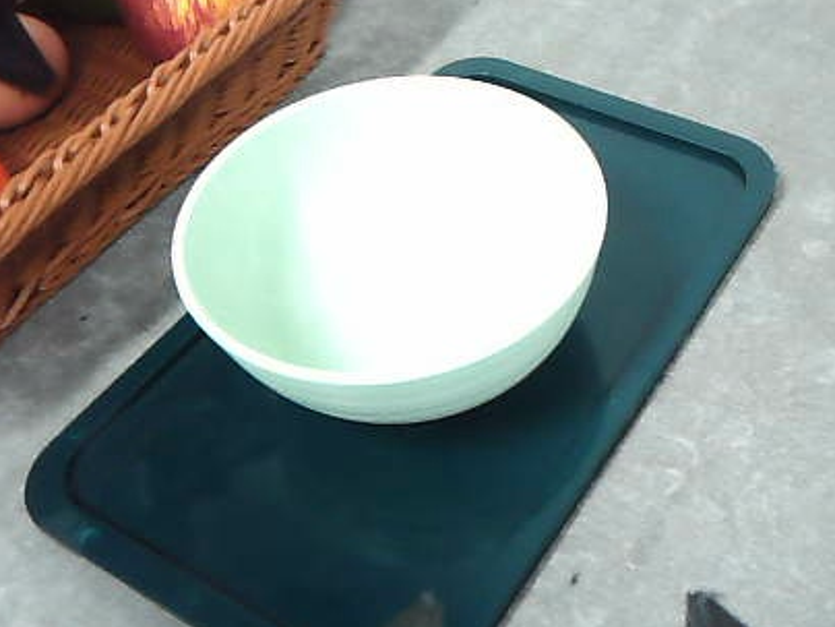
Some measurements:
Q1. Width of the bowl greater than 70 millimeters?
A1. yes

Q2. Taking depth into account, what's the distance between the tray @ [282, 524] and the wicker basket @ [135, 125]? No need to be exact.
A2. 151 millimeters

